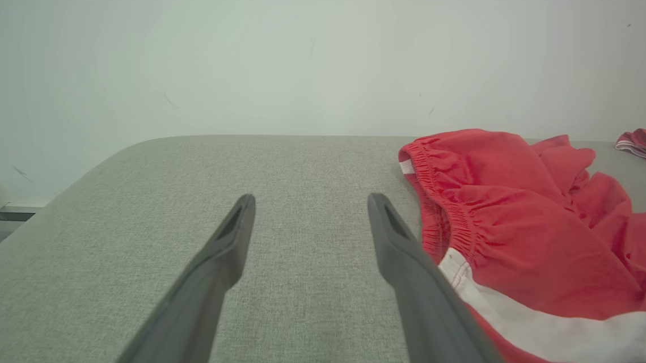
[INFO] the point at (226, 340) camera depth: 17.5 centimetres
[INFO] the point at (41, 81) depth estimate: 56.1 centimetres
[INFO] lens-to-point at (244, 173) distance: 34.4 centimetres
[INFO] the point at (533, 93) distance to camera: 64.1 centimetres
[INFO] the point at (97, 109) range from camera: 59.9 centimetres
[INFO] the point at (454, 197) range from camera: 26.8 centimetres
